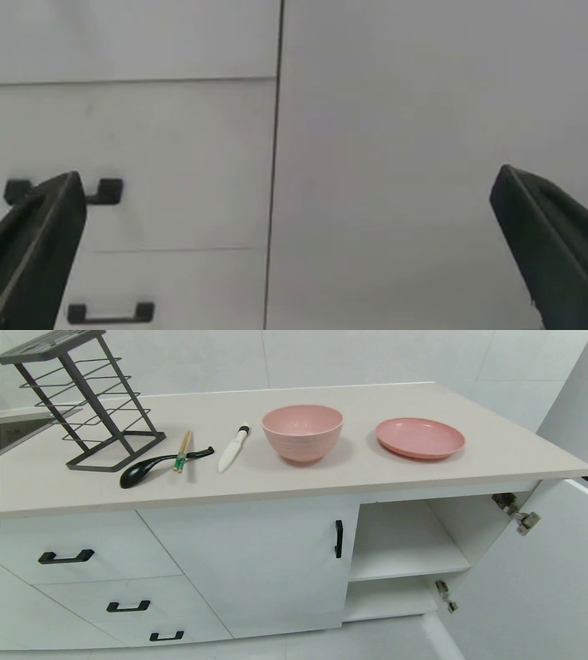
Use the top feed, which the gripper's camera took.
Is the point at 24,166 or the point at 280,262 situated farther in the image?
the point at 280,262

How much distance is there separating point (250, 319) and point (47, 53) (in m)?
0.44

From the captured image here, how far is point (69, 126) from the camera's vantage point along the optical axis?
0.43m

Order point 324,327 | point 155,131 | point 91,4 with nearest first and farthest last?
point 91,4 → point 155,131 → point 324,327

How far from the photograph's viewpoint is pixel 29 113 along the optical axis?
16.49 inches

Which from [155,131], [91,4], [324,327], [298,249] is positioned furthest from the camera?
[324,327]

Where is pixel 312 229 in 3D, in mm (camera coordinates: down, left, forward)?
(67, -18, 571)

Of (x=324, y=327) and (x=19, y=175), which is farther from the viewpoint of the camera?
(x=324, y=327)

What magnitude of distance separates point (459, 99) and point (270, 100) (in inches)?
6.05

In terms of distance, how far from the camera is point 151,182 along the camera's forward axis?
49.2cm

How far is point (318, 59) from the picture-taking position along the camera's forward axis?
41.7 centimetres

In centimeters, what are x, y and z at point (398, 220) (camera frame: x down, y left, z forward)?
(5.8, -10.6, 57.7)

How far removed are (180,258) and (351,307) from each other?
246mm

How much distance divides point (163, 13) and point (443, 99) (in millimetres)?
230

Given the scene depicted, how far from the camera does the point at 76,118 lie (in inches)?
16.88

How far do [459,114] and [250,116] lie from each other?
0.573ft

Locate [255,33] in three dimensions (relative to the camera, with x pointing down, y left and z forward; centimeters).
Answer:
(-9.2, 2.8, 39.3)

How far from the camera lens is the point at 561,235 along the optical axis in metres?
0.11

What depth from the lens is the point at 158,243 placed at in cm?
56.2

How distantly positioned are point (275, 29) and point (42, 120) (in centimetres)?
19.7

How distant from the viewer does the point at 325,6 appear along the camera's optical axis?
385 mm

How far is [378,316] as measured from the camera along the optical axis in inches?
28.88

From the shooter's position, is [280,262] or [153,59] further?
[280,262]
